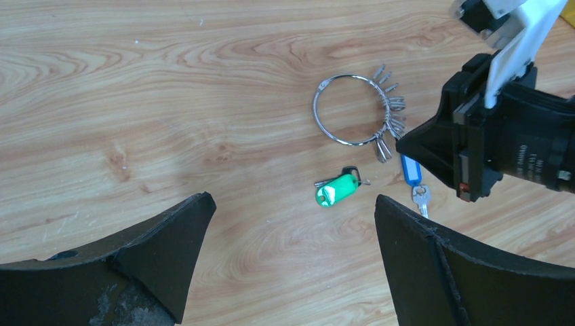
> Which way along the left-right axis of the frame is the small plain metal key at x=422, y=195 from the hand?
right
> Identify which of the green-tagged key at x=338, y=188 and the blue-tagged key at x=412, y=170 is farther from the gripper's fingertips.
the blue-tagged key
